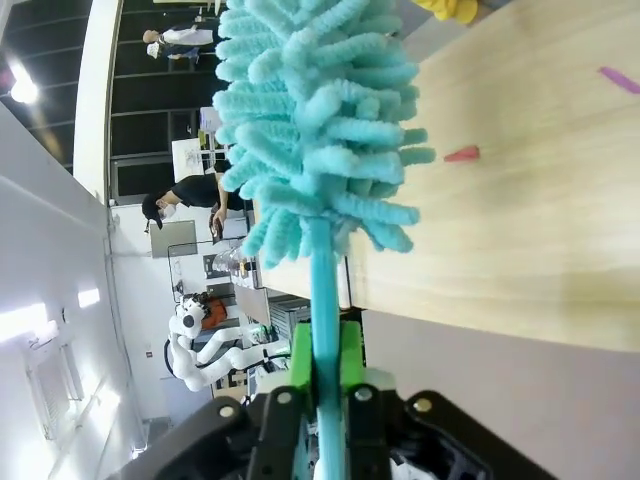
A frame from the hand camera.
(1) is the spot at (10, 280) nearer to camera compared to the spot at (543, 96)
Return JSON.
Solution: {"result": false}
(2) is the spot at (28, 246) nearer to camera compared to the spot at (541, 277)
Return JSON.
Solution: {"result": false}
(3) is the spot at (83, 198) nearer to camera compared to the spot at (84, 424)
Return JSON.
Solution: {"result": false}
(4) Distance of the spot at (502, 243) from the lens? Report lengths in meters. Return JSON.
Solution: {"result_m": 0.20}
